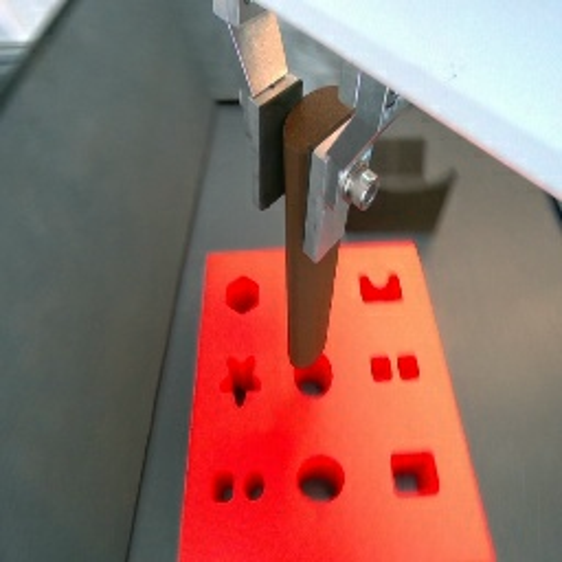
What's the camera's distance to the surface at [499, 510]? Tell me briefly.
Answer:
About 30.1 cm.
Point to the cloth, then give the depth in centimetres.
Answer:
This photo doesn't show any cloth.
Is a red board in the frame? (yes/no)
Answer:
Yes.
